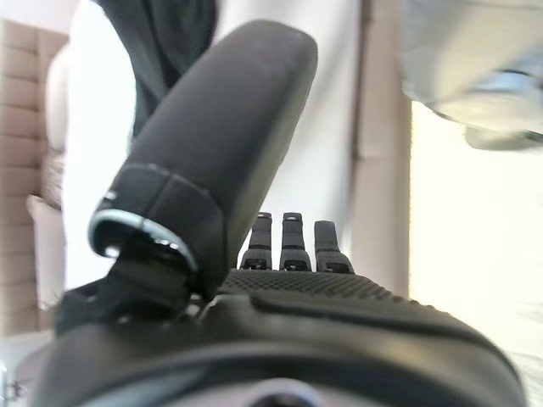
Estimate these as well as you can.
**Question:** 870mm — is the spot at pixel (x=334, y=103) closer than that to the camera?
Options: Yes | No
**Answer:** Yes

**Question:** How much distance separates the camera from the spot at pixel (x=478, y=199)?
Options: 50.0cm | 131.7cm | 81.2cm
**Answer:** 50.0cm

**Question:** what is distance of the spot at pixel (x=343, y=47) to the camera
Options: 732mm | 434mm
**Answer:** 434mm

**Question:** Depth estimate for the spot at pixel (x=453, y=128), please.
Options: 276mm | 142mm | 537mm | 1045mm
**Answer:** 537mm

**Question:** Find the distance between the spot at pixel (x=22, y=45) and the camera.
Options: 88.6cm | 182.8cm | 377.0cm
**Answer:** 182.8cm

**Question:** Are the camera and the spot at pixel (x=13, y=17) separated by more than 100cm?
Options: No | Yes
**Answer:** Yes

